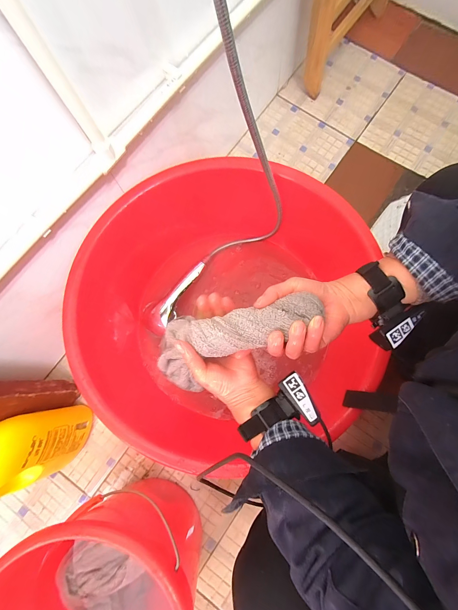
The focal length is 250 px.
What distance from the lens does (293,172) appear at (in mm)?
533

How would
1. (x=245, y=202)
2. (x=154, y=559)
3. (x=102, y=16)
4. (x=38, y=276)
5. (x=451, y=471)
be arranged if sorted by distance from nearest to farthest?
(x=451, y=471) → (x=154, y=559) → (x=102, y=16) → (x=38, y=276) → (x=245, y=202)

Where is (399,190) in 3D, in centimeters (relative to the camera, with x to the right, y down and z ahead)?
(49.7, -32.5, 73.5)

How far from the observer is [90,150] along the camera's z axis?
0.42 m

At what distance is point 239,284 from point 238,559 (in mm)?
528

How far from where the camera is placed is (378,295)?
0.28 metres

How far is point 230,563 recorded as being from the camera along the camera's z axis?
0.50 meters

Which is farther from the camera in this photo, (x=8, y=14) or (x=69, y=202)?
(x=69, y=202)

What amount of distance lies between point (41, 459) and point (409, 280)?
0.67 metres

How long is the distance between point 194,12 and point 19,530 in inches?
42.66

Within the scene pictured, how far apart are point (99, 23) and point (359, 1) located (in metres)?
0.88

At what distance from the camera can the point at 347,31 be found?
2.753 feet

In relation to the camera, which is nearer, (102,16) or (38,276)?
(102,16)

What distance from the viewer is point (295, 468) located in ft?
0.80

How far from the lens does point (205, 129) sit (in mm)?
652

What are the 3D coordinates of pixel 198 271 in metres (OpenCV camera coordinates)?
(-0.075, -0.080, 0.669)

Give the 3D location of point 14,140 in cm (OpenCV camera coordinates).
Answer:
(-28.6, -21.6, 37.9)

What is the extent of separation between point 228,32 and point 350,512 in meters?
0.53

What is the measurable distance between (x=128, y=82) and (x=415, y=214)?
466 mm

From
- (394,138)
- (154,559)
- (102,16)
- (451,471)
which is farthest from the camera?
(394,138)

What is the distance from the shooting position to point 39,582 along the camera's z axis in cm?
39.8

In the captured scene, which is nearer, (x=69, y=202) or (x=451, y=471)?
(x=451, y=471)

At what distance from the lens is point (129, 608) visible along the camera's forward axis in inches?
15.29
